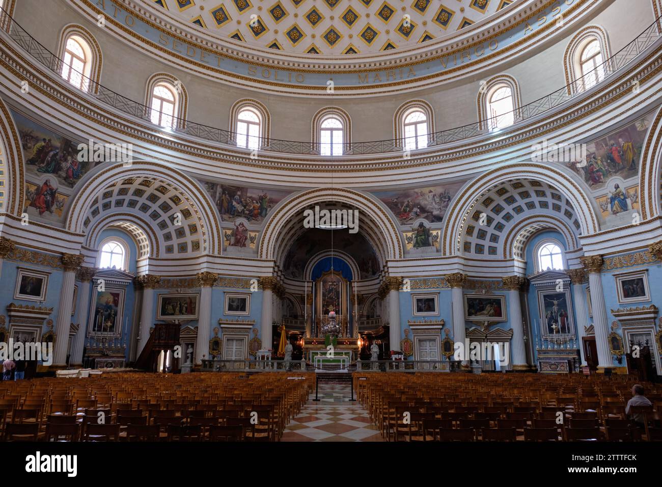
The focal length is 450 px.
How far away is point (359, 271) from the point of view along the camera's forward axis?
1502 inches

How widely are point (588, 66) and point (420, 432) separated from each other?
2285 cm

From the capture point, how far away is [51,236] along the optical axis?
66.8 ft

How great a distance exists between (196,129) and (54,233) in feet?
34.2

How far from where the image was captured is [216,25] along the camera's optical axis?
28.9 meters

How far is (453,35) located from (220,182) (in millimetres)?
17167

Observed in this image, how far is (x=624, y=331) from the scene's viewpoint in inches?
780

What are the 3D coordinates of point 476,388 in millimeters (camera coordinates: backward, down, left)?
(-12242, 3940, -3967)

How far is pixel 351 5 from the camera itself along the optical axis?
102ft

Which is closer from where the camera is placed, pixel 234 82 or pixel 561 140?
pixel 561 140

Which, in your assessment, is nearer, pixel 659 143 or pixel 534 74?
pixel 659 143

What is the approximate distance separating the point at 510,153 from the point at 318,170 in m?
11.6

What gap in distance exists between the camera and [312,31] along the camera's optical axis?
31.3 meters

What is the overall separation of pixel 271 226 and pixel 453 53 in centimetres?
1589

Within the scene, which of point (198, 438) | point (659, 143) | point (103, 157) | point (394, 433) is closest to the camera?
point (198, 438)

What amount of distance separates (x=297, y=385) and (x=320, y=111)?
848 inches

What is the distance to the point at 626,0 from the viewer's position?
20.4 m

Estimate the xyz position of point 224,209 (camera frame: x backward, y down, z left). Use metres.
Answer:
(-27.50, -2.10, 6.52)

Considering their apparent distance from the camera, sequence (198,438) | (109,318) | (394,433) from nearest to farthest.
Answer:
1. (198,438)
2. (394,433)
3. (109,318)

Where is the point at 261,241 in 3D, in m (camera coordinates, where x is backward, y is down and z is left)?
(-28.27, -0.11, 4.33)

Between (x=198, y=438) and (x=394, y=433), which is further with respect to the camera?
(x=394, y=433)

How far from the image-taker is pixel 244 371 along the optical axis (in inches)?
927

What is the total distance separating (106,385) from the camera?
1147 cm
